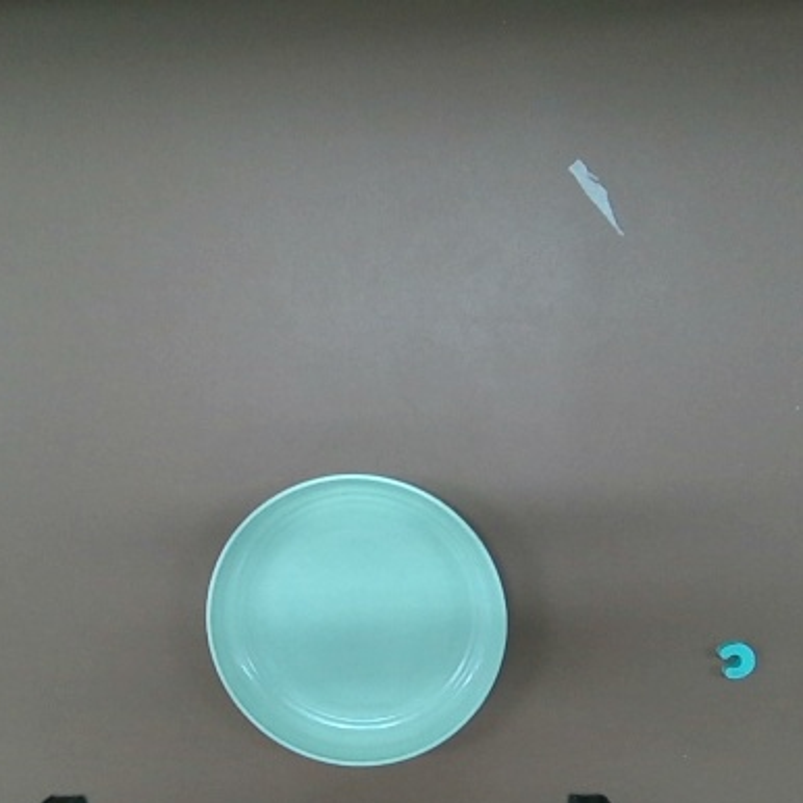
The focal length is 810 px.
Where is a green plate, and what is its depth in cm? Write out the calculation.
Pixel: (358, 618)
Opposite edges: (251, 514), (461, 724)
Span in the image = sqrt((461 - 251)**2 + (724 - 514)**2) = 297 px
Actual span ~ 19.6 cm
Distance from the camera = focal length * actual span / span in the image = 810 * 19.6 / 297 = 53.5 cm
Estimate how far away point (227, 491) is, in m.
0.55
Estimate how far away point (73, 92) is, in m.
0.52
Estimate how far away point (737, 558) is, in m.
0.53
